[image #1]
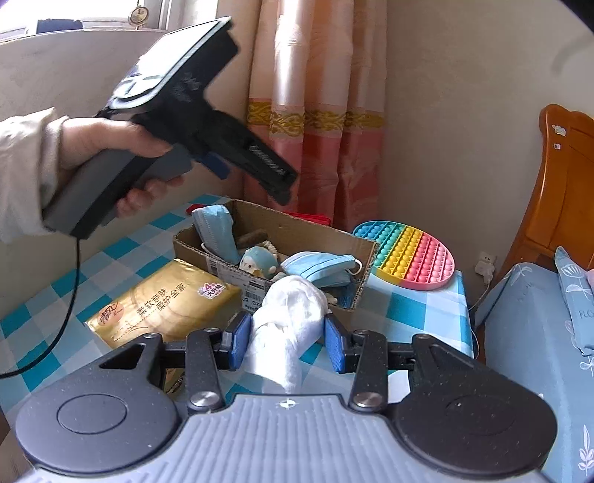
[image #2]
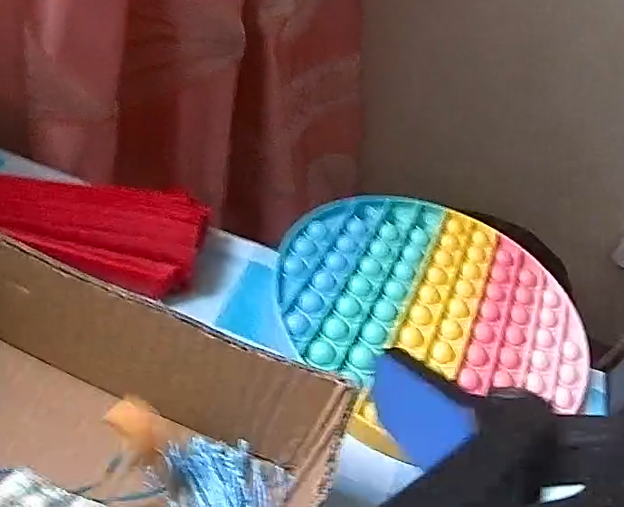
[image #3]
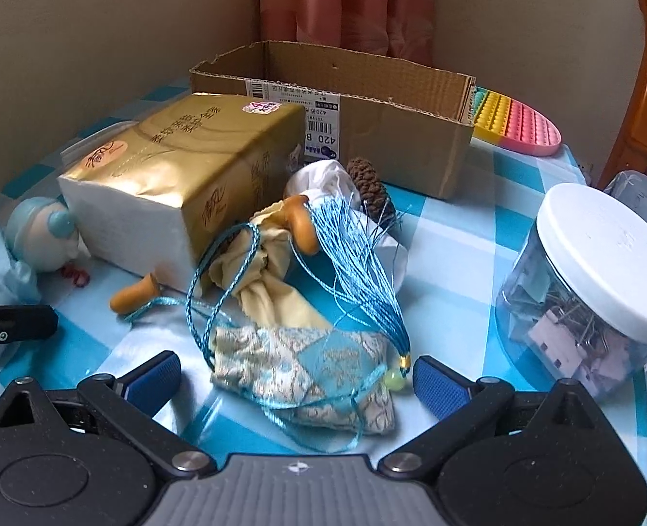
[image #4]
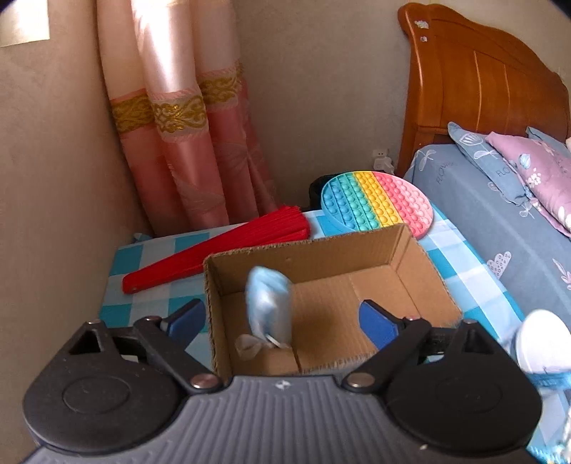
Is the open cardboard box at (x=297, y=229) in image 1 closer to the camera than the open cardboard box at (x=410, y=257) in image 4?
no

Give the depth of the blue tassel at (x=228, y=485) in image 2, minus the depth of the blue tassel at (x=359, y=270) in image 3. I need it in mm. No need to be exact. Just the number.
103

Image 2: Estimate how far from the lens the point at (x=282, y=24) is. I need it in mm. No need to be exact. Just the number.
650

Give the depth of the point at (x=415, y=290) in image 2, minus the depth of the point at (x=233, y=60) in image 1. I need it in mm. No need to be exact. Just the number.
-127

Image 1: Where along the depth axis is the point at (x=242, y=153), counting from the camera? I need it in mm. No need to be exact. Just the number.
186

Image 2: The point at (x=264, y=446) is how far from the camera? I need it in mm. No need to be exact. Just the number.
278

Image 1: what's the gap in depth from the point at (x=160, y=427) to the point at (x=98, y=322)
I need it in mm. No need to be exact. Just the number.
160

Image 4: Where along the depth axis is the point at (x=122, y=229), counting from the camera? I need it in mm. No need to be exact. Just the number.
415

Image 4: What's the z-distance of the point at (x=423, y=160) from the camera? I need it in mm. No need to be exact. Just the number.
891

